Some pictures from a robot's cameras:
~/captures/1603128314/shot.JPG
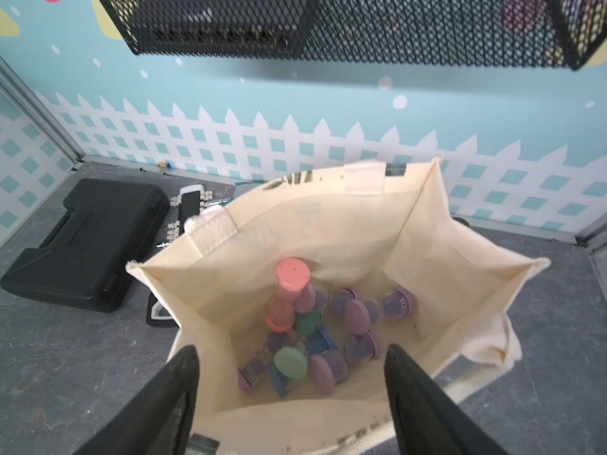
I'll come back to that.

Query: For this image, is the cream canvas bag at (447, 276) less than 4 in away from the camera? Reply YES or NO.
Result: NO
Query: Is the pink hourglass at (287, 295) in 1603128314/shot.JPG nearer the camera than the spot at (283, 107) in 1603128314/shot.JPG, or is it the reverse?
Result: the pink hourglass at (287, 295) in 1603128314/shot.JPG
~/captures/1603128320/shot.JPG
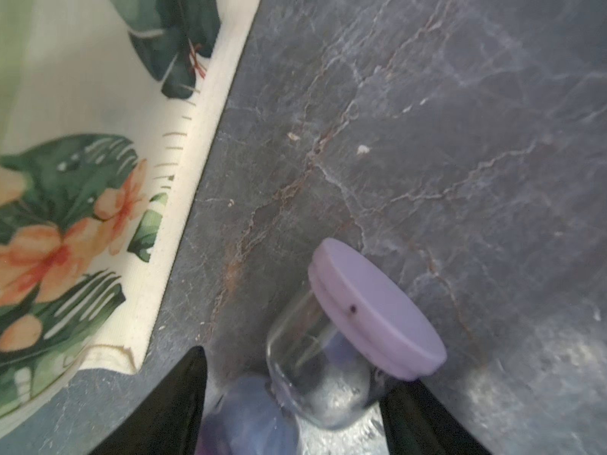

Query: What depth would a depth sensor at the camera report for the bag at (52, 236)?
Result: around 3.0 in
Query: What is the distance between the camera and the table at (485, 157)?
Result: around 3.4 in
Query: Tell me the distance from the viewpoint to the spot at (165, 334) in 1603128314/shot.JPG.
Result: around 16.2 in
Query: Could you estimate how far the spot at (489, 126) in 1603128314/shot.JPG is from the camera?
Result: around 15.5 in
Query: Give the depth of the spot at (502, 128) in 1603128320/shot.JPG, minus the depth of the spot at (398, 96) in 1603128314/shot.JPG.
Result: -12.0 in
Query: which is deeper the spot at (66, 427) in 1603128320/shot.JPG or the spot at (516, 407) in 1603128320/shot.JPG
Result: the spot at (66, 427) in 1603128320/shot.JPG
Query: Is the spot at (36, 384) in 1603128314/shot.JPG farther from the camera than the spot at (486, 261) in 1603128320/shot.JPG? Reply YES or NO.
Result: YES
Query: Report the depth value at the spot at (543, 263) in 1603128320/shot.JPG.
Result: around 3.3 in
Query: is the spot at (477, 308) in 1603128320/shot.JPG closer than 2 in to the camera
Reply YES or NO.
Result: NO
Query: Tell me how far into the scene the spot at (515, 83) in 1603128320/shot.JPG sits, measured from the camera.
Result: around 3.3 in
